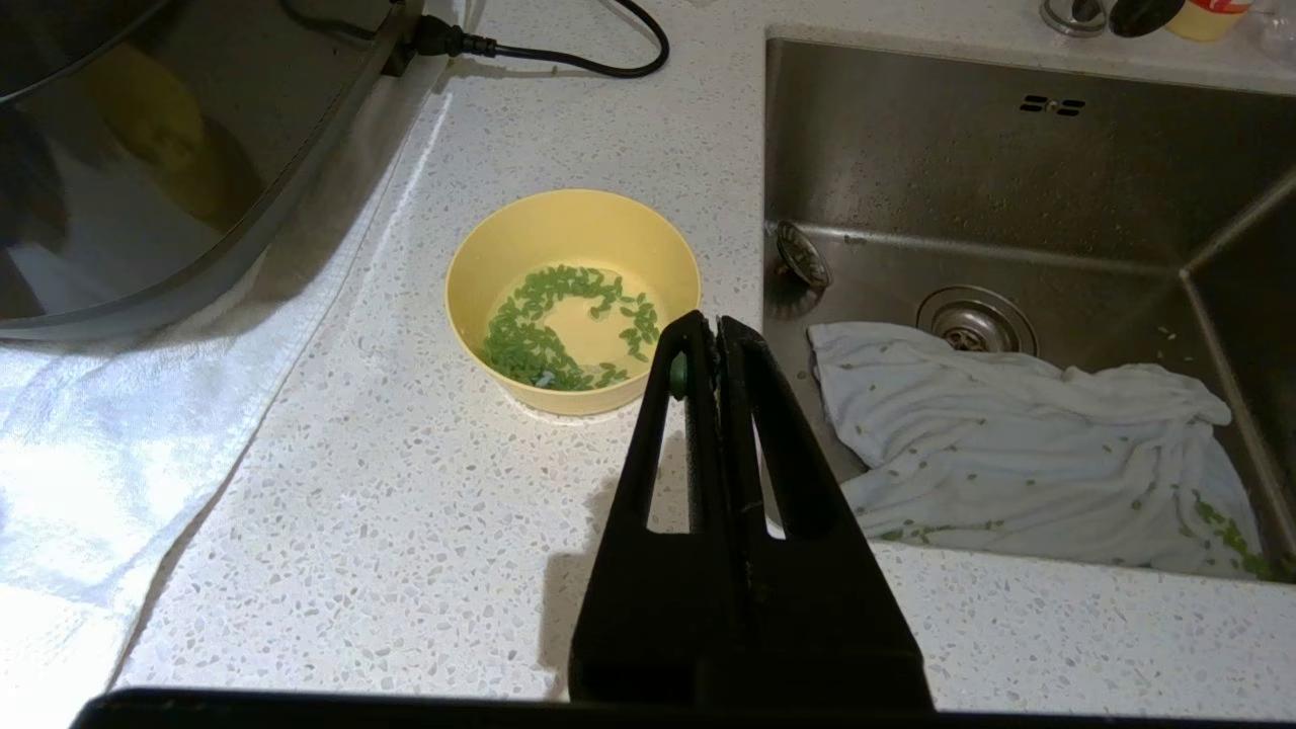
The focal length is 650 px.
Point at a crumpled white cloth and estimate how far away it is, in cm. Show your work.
Location: (1023, 447)
Opposite edges: (829, 426), (1235, 470)
Apparent size = sqrt((1235 - 829)^2 + (470 - 426)^2) = 408 px
Real size: about 33.0 cm
Distance from the camera = focal length * real size / apparent size = 650 * 33.0 / 408 = 52.6 cm
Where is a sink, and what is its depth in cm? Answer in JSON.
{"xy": [992, 204], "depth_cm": 57.1}
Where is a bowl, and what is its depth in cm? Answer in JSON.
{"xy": [574, 300], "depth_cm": 32.8}
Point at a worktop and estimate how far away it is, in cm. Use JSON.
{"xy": [425, 528], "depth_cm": 27.8}
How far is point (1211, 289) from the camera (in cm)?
58.8
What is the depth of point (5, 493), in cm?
27.5
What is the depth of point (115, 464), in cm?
28.3
